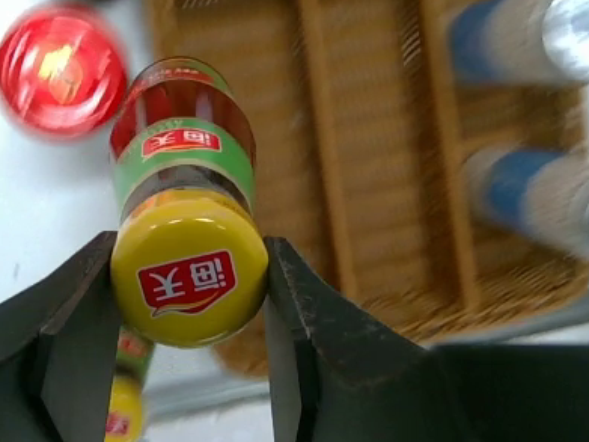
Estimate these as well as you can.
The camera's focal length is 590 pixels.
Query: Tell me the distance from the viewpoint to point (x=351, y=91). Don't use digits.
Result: Forty-five centimetres
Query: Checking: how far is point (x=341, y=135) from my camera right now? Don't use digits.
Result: Forty-six centimetres
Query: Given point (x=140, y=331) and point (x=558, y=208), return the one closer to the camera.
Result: Point (x=140, y=331)
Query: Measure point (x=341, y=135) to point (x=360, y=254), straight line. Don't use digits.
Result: Ten centimetres
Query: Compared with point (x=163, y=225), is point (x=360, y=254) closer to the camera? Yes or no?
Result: No
